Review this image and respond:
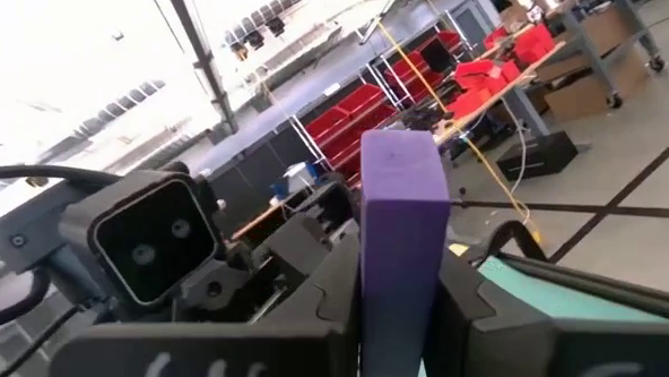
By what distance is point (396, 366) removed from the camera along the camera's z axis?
0.290 feet

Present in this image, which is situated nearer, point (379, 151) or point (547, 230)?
point (379, 151)

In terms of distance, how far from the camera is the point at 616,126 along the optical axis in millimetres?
2660

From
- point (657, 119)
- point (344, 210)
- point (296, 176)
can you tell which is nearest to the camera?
point (344, 210)

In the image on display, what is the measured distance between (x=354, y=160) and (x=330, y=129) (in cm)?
45.5

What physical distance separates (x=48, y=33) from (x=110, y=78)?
0.729m

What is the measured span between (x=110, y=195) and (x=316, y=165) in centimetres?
377.6

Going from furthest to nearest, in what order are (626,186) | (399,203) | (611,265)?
(626,186)
(611,265)
(399,203)

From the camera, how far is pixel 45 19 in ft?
8.342

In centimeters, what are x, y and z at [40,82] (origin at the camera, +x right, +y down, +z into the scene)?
(-238.5, -86.2, 299.0)

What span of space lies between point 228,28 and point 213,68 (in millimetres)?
834

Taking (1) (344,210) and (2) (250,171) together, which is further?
(2) (250,171)

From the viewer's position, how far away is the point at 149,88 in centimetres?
366.1

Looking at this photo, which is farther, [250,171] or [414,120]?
[250,171]

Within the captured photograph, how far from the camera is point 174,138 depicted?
416.5 cm

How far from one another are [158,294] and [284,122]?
13.942 feet

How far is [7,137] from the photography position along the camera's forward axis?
3276 millimetres

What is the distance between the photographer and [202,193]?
176 mm

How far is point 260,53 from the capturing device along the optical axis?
13.543 ft

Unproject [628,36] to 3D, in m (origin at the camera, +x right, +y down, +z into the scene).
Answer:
(2.425, -1.248, 2.933)

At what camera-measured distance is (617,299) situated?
41.4 centimetres

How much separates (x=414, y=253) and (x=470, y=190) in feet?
11.733

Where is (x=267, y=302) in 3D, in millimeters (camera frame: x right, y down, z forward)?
(-33, 56, 180)
